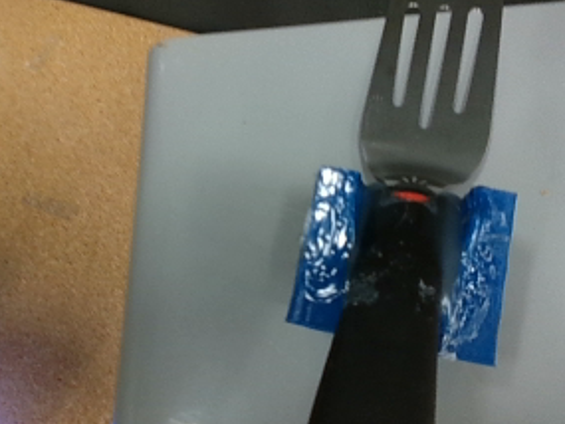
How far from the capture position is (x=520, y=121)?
206mm

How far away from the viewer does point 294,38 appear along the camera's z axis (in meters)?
0.234

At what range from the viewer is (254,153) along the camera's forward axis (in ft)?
0.701

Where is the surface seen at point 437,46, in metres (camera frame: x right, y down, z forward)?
(0.057, -0.061, 0.224)

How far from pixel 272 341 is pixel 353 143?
2.90 inches

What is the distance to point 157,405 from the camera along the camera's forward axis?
7.18 inches

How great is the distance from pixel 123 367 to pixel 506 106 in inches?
6.06

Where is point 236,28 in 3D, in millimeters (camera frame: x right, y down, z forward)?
(-40, -162, 538)

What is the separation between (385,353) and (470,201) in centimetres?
4.8

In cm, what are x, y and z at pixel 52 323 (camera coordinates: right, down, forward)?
(-17.2, 8.4, 45.6)

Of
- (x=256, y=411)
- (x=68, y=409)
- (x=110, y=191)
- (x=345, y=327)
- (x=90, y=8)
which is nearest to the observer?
(x=345, y=327)

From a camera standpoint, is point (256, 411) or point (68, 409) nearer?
point (256, 411)

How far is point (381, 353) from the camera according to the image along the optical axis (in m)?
0.123

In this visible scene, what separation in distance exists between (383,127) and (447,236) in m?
0.070

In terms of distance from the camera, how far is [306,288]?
0.147 meters

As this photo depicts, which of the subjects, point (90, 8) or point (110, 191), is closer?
point (110, 191)

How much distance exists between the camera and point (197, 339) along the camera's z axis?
188 millimetres

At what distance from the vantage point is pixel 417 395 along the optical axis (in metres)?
0.118

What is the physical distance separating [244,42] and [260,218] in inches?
3.00

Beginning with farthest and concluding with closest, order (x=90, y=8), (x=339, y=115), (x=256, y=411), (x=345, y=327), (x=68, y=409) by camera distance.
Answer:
(x=90, y=8) > (x=68, y=409) > (x=339, y=115) > (x=256, y=411) > (x=345, y=327)

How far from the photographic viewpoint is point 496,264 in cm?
14.2

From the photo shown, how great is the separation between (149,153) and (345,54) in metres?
0.082

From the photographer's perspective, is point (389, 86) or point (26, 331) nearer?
point (389, 86)
